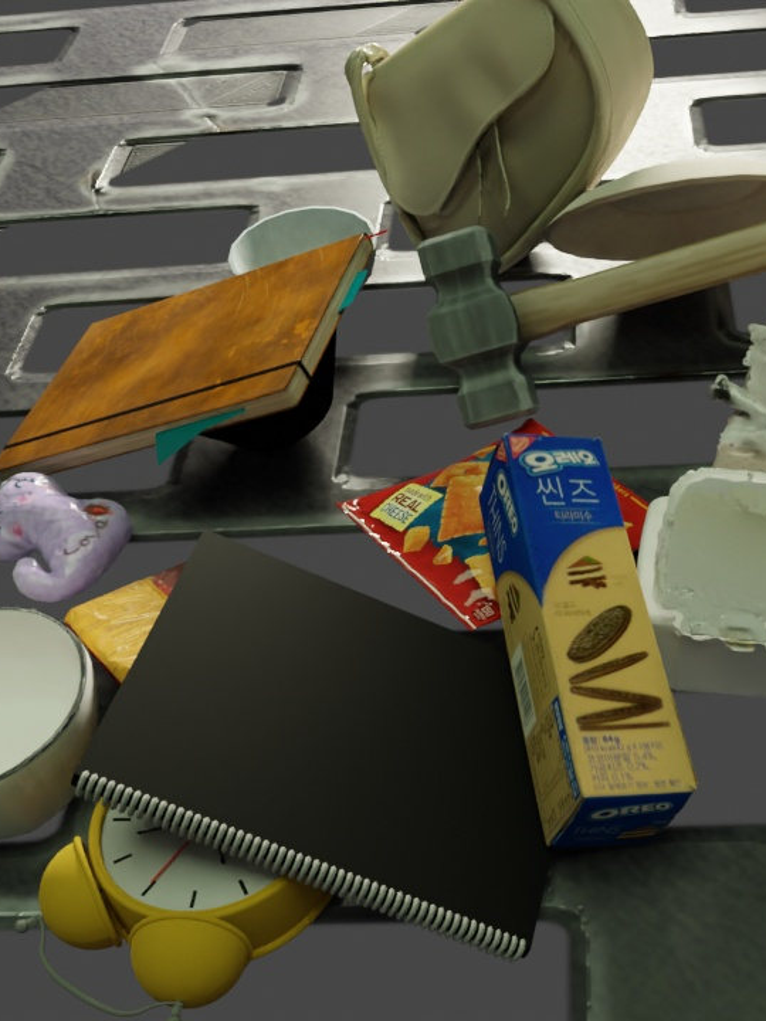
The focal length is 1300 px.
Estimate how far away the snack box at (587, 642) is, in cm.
63.3
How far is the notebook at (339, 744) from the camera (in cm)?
60.0
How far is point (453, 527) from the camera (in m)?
0.72
